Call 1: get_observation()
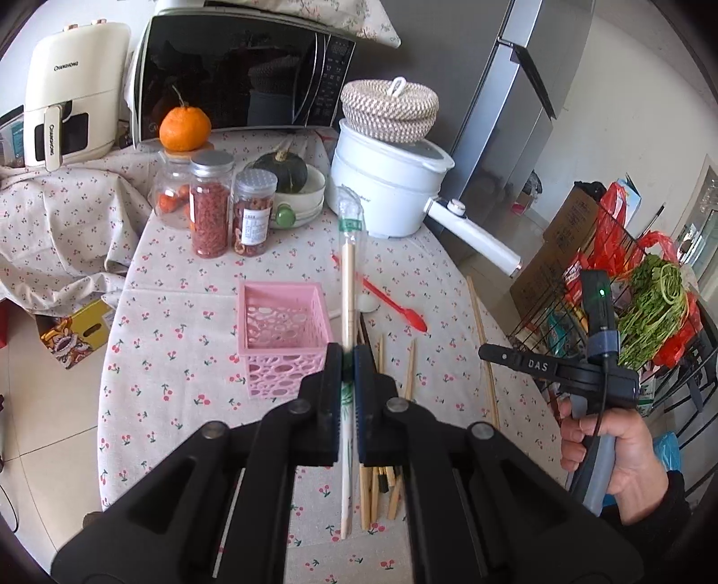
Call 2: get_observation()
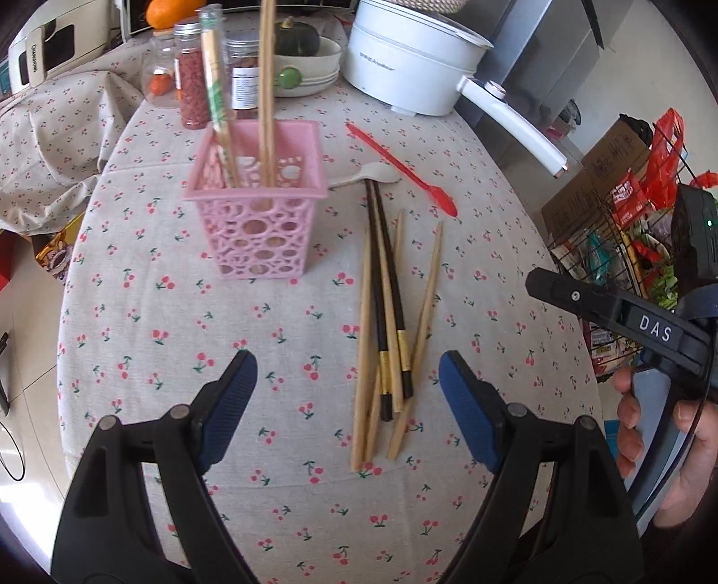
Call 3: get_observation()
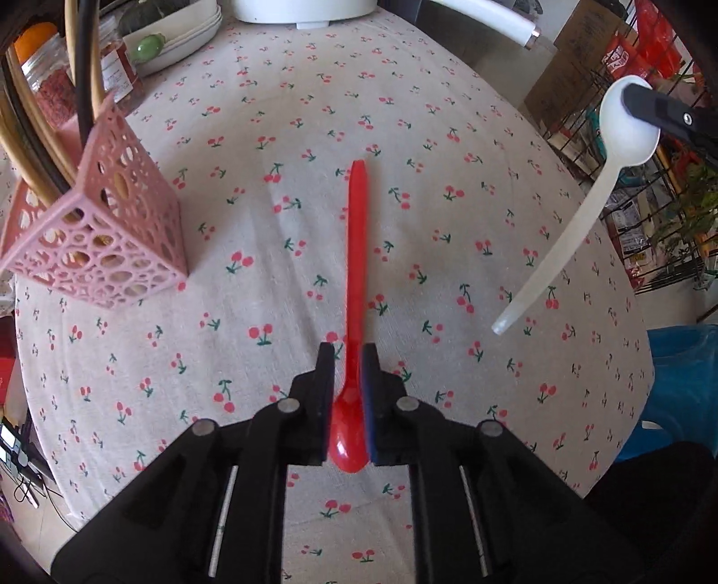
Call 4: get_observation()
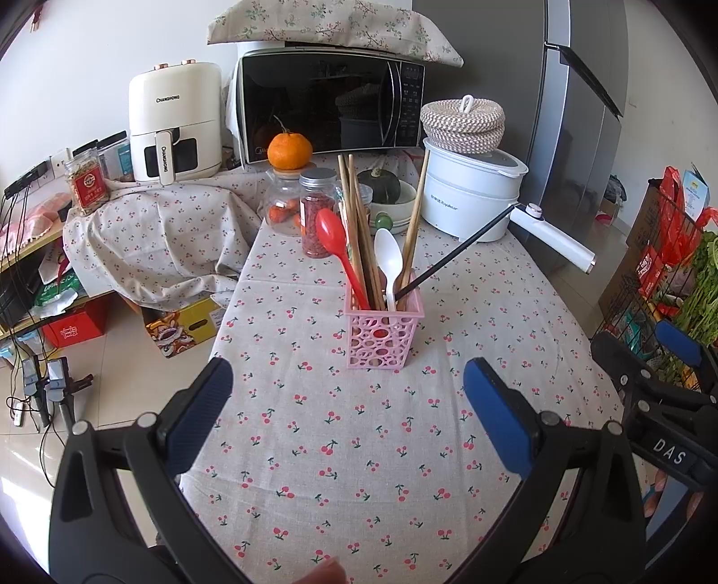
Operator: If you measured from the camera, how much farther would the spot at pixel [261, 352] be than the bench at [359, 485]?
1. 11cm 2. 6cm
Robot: 1.
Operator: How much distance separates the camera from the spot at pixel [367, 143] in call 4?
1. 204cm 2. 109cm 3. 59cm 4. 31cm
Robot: 3.
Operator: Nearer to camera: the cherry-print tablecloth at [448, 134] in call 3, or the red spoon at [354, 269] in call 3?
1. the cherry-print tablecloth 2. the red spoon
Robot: 2.
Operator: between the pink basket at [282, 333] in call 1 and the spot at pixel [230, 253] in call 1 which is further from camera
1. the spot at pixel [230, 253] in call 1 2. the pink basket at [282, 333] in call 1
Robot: 1.
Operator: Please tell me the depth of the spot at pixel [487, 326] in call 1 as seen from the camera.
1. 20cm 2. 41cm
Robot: 2.
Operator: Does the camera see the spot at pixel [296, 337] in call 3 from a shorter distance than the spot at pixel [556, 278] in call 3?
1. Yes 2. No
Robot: 1.
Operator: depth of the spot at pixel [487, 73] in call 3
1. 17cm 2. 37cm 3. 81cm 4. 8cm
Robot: 3.
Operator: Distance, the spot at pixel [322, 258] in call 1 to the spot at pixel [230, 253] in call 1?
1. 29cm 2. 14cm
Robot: 2.
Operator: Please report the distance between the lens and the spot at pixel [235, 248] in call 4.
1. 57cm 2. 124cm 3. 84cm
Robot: 1.
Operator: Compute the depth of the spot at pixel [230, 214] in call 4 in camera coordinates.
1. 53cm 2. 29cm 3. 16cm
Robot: 1.
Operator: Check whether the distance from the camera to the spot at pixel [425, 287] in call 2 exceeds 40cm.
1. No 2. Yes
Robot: 1.
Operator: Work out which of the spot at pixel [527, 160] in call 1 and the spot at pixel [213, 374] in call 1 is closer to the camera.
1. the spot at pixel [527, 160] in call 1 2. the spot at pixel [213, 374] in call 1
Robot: 2.
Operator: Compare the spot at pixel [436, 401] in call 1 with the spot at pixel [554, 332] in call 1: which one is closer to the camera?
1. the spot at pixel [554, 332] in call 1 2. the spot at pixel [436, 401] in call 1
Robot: 2.
